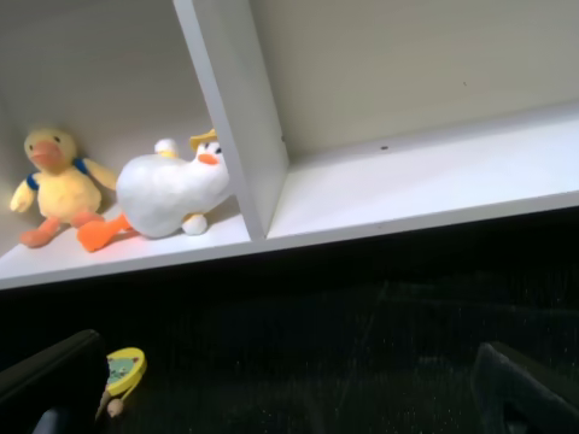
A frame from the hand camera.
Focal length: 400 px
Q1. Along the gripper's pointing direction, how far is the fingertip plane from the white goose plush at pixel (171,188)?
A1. 23.8 cm

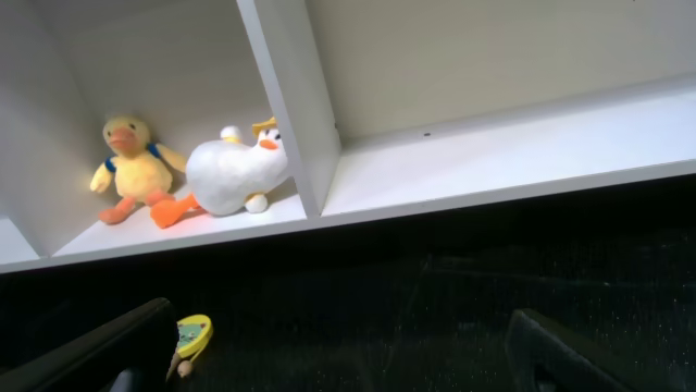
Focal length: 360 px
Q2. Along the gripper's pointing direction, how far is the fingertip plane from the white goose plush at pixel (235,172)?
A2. 23.7 cm

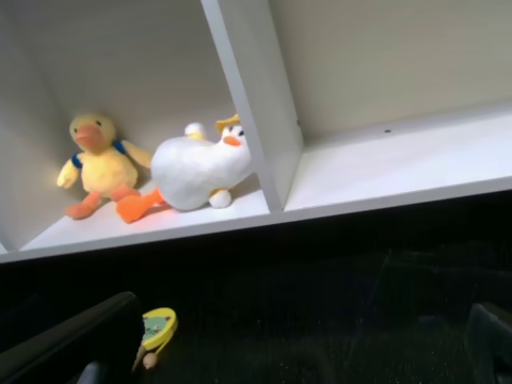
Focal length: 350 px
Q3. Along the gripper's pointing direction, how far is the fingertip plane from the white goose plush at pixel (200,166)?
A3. 23.8 cm

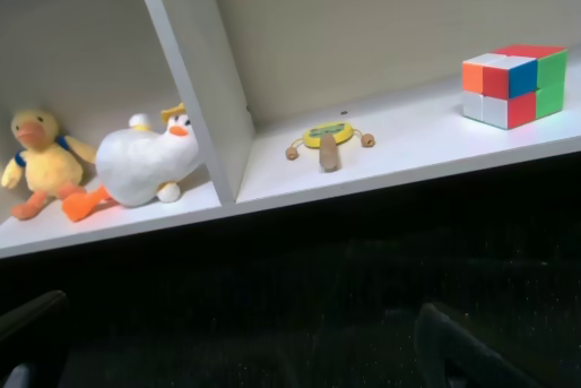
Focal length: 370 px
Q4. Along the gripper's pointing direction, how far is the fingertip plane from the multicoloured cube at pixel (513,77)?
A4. 21.2 cm

